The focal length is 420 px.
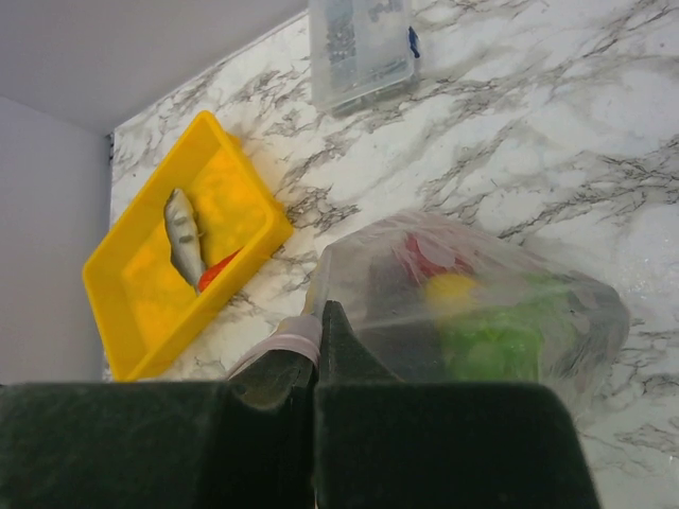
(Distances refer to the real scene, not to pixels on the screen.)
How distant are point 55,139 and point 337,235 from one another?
0.659 m

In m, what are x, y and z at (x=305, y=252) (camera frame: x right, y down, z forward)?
(-0.049, -0.005, 0.551)

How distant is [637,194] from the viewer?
0.369 meters

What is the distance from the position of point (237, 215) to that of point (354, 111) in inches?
9.04

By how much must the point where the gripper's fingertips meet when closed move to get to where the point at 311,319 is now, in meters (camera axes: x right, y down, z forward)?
(-0.003, -0.001, -0.024)

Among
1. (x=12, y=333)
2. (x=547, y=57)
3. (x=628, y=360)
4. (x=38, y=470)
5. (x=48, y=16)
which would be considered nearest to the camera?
(x=38, y=470)

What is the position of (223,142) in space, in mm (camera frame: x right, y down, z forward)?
(-165, -159, 577)

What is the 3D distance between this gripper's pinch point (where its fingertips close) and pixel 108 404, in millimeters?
117

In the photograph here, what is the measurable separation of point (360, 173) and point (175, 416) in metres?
0.508

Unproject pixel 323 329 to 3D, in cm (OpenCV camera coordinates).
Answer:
(-0.5, 2.0, 11.6)

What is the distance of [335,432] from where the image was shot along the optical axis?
31mm

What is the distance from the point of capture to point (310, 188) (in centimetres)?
56.3

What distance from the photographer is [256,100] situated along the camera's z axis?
647mm

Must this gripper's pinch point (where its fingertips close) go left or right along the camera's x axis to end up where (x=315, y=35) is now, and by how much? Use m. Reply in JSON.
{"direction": "left", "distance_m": 0.030}

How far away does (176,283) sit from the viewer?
671 millimetres

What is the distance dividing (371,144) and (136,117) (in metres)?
0.554

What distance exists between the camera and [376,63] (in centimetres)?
49.8

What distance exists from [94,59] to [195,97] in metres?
0.165

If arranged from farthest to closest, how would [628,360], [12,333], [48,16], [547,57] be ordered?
[12,333] → [48,16] → [547,57] → [628,360]

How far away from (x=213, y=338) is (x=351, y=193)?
29.6 cm

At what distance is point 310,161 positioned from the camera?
1.870 ft

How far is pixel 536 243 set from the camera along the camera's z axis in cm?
40.6

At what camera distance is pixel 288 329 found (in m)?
0.117

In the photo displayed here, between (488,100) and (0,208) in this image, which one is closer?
(488,100)

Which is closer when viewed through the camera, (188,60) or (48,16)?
(48,16)

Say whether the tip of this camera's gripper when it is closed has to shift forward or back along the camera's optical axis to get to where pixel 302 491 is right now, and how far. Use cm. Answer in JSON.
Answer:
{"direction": "back", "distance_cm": 7.7}

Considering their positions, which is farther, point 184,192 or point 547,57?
point 184,192
